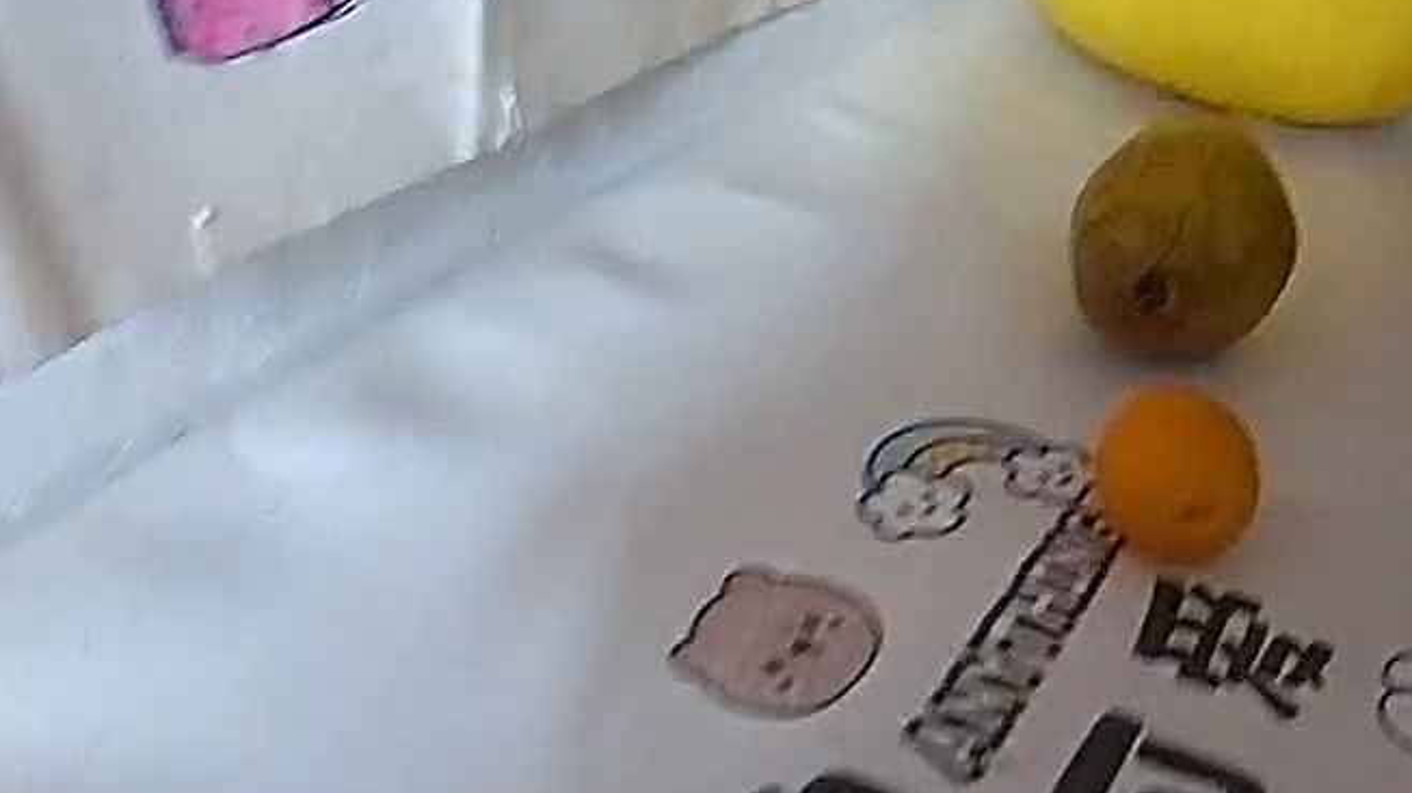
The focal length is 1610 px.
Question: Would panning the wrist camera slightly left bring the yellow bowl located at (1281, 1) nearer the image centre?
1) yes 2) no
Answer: 2

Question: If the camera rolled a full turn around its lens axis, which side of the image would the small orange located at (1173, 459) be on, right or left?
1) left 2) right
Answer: 2

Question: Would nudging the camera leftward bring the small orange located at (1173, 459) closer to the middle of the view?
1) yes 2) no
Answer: 2

